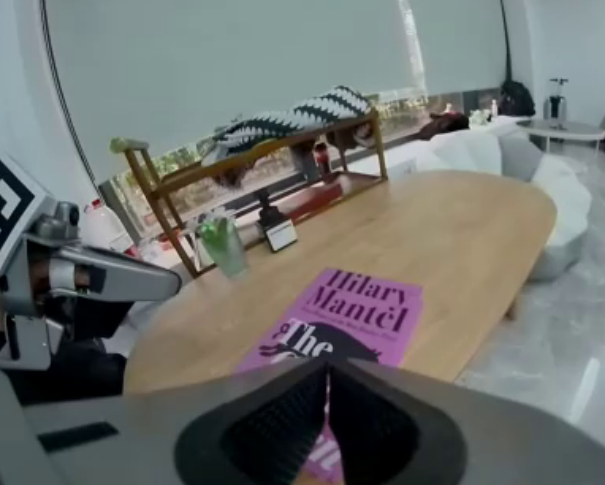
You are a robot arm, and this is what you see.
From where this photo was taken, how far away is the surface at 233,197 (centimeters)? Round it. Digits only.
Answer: 119
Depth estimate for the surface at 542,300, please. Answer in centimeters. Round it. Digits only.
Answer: 62
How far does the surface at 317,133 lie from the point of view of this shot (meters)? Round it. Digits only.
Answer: 0.58
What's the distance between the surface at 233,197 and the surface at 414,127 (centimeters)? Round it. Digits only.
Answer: 130
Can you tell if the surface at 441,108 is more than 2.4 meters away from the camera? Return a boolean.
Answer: False
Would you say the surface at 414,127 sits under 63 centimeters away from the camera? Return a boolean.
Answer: False
